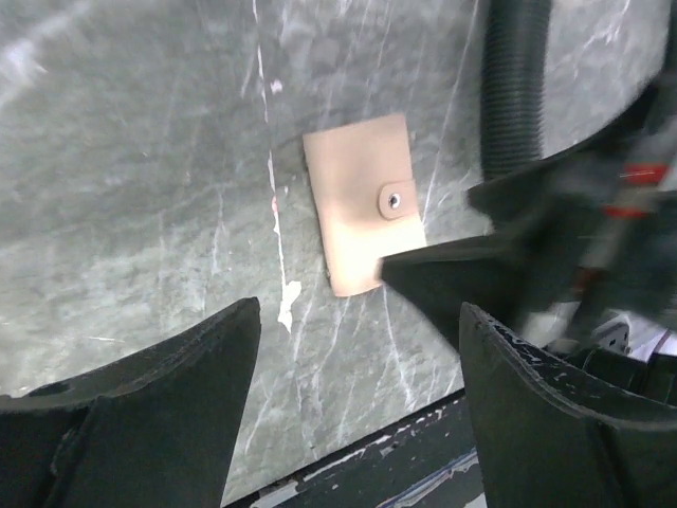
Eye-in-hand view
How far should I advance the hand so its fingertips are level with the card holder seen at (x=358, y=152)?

14.2 cm or so.

